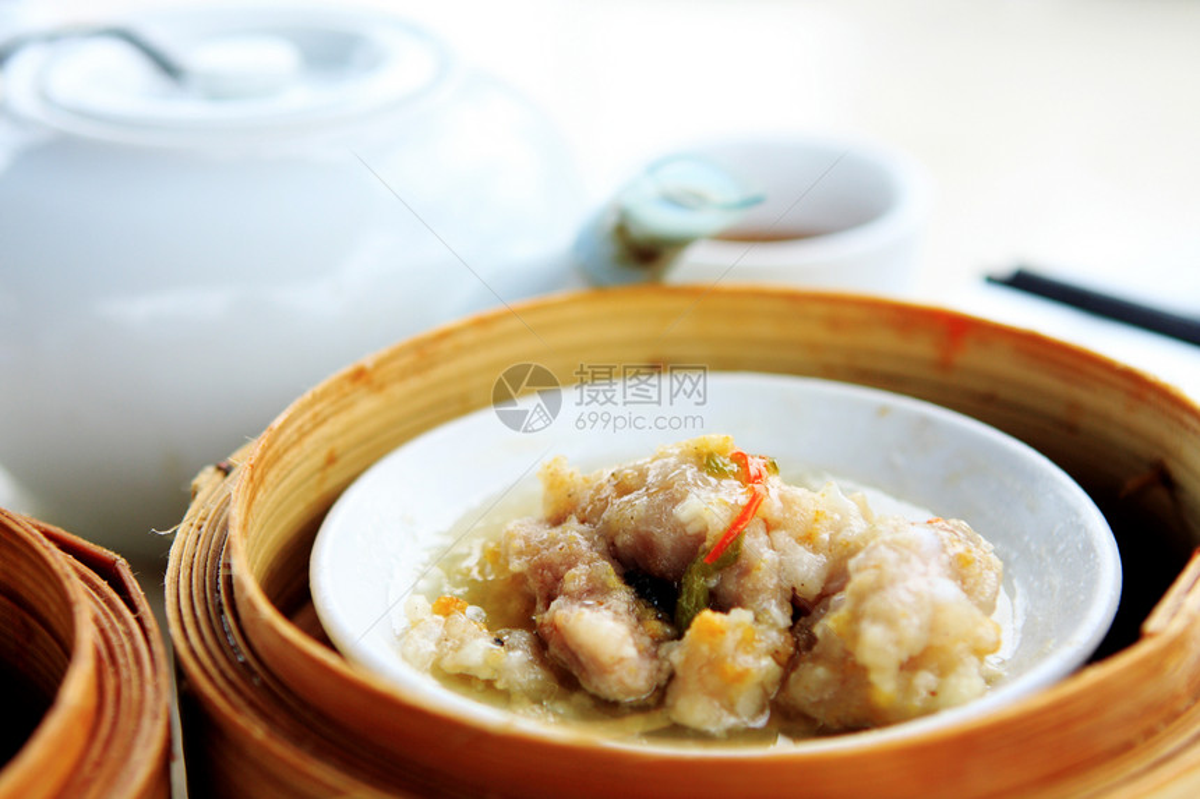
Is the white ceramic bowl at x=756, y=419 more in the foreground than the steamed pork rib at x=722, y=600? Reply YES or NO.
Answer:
NO.
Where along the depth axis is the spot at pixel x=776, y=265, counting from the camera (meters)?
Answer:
Around 0.346 meters.
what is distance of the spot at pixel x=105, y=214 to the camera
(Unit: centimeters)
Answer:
Around 29.6 centimeters.
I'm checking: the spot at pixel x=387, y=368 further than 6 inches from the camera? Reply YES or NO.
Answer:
YES.
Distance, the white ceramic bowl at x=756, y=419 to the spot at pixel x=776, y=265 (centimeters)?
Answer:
Around 6.5 centimeters.
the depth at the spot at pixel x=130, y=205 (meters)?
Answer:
Around 0.296 meters.
